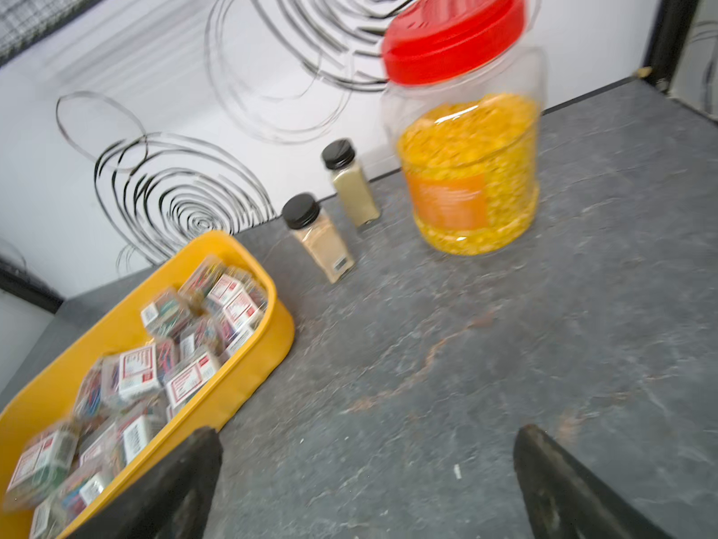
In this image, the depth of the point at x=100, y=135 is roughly 0.480 metres.
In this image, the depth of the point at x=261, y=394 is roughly 0.338 metres.
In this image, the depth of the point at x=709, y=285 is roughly 0.231 metres.
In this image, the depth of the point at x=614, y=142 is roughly 0.345 metres.
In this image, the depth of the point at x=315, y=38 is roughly 0.393 metres.
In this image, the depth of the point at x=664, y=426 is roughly 0.197 metres.
